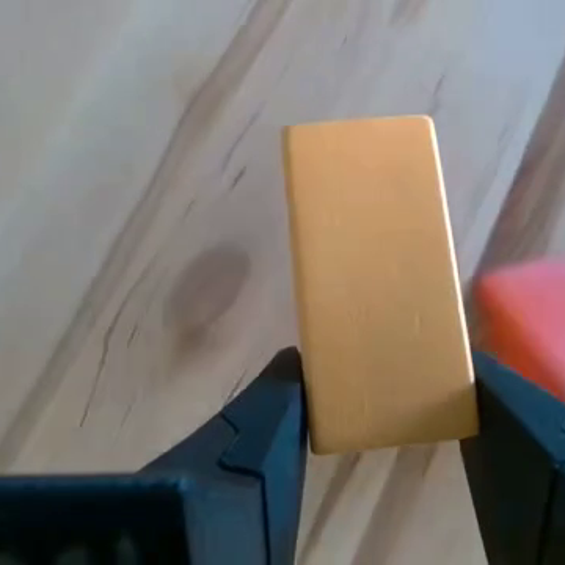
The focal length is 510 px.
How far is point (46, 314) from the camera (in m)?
0.137
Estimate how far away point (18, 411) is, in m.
0.131
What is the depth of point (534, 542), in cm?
6.7
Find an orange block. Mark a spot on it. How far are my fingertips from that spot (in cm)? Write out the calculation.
Where the fingertips would meet: pixel (381, 369), depth: about 10.9 cm
Orange block: pixel (377, 283), depth: about 8.7 cm
Forward = object depth - fingertip depth = 8.7 - 10.9 = -2.2 cm
Right of the fingertips: about -0.3 cm
Down from the fingertips: about -1.8 cm
Straight-line distance = sqrt(forward^2 + right^2 + down^2) = sqrt((-2.2)^2 + (-0.3)^2 + (-1.8)^2) = 2.9 cm
